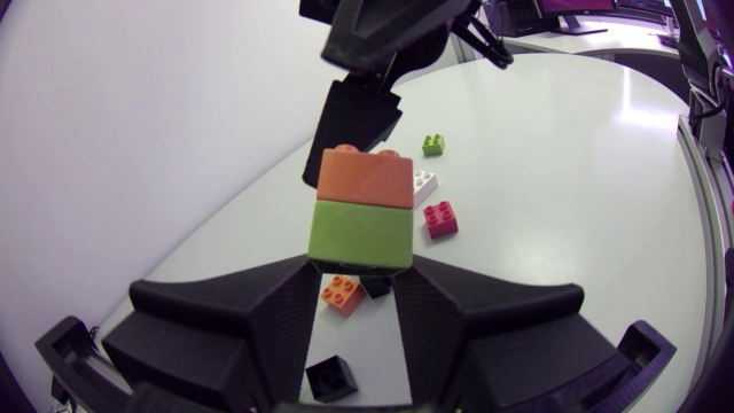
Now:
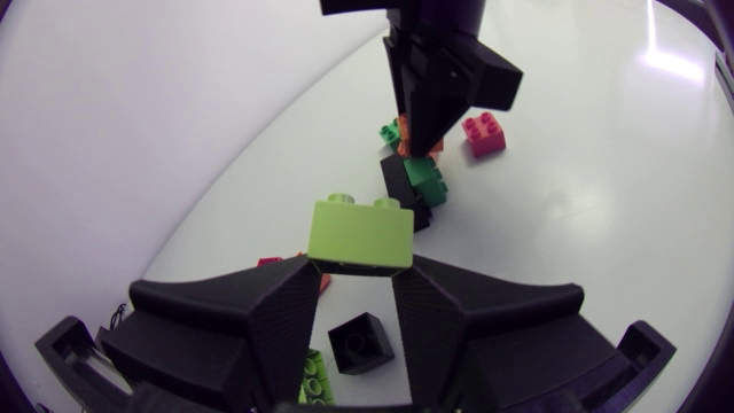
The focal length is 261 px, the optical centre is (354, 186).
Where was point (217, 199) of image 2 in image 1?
[201, 245]
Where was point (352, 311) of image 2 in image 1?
[325, 353]
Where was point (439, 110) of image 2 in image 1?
hidden
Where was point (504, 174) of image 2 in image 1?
[453, 254]
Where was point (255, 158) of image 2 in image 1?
[239, 214]
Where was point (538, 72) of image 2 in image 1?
[498, 159]
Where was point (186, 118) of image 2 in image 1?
[178, 164]
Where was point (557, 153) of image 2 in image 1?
[501, 235]
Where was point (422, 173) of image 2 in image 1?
hidden
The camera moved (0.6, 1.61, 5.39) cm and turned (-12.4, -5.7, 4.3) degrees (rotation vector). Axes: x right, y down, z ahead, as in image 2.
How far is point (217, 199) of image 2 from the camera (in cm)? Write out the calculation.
Match in image 1: (201, 245)
Lens distortion: too large to triangulate
Estimated depth ≈ 48.7 cm
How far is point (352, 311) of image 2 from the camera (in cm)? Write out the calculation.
Match in image 1: (325, 353)
Lens distortion: too large to triangulate
Estimated depth ≈ 18.1 cm
